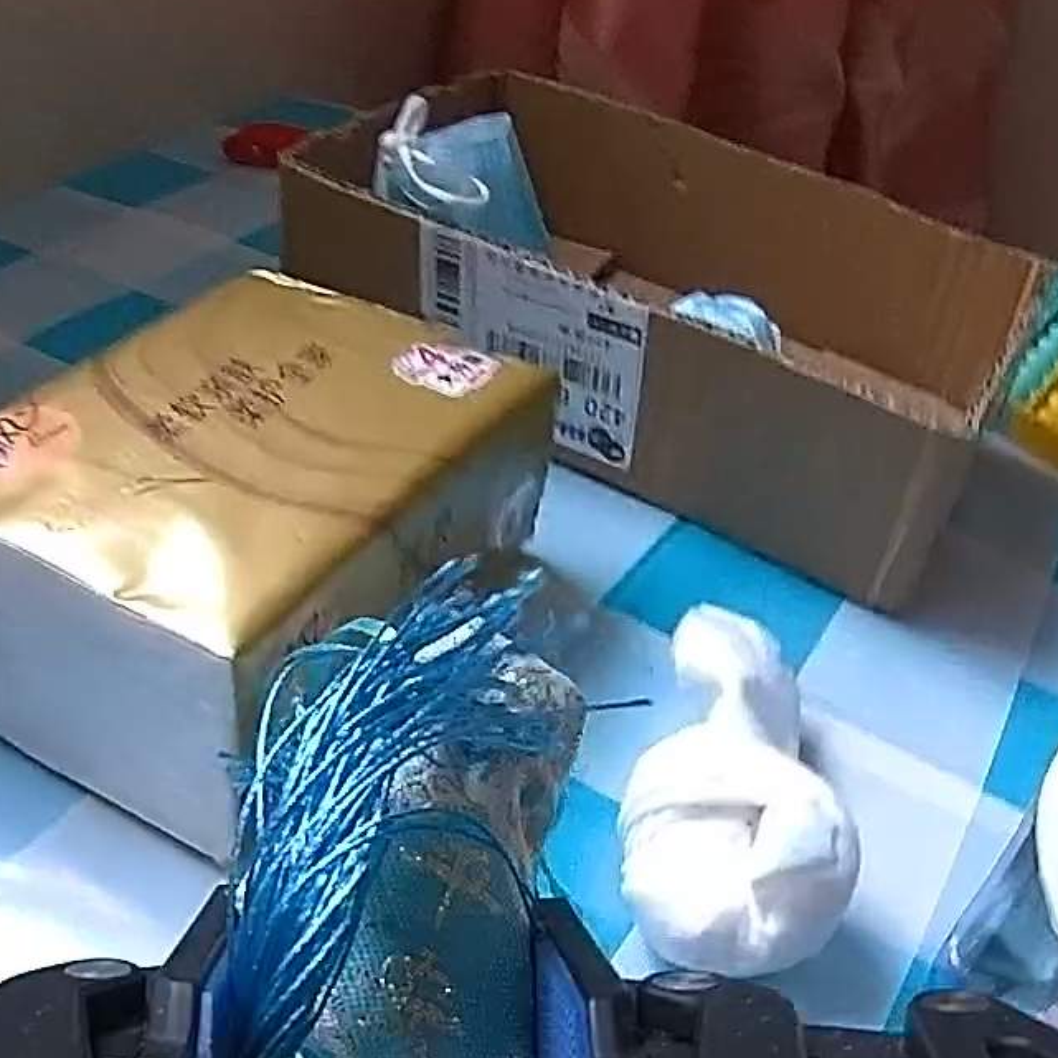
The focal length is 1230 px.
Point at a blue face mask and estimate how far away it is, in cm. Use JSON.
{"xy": [459, 179], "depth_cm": 34.9}
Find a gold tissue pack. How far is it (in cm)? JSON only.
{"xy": [111, 558], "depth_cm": 22.5}
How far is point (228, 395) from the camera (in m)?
0.268
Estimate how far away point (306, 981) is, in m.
0.111
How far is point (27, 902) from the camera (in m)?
0.236
